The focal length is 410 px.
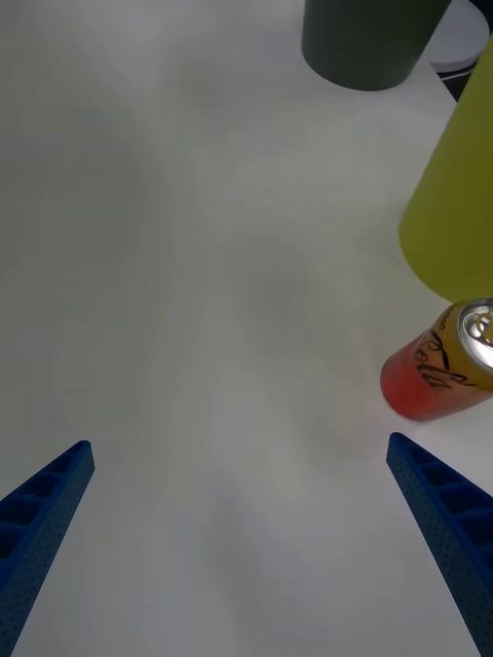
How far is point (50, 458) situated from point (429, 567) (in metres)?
0.295

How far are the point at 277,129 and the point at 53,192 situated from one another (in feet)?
0.865

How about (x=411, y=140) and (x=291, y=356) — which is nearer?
(x=291, y=356)

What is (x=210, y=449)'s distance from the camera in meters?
0.314

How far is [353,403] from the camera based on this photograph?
13.43 inches

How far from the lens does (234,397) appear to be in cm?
33.3

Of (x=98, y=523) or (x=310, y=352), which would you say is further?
(x=310, y=352)

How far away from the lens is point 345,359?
35.8 cm

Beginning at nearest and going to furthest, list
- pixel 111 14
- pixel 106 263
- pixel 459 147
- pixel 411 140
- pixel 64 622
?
pixel 64 622 → pixel 459 147 → pixel 106 263 → pixel 411 140 → pixel 111 14

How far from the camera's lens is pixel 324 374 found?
350mm

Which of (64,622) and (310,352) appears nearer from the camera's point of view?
(64,622)

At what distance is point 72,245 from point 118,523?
0.254 metres

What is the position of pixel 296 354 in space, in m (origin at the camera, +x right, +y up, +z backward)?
(0.047, -0.020, -0.355)

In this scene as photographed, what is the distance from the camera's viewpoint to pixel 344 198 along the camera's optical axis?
0.439 meters

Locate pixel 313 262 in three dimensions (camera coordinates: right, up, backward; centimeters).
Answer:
(7.1, 6.9, -39.9)

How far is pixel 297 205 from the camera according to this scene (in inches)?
16.91

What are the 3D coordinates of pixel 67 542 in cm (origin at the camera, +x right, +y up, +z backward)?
(-12.3, -14.8, -28.0)

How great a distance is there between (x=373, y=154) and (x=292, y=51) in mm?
208

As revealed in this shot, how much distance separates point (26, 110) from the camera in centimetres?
46.9

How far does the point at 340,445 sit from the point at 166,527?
5.79 inches

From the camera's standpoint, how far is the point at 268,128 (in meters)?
0.476

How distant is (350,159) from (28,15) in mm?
481

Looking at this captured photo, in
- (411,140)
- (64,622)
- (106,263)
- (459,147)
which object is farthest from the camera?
(411,140)
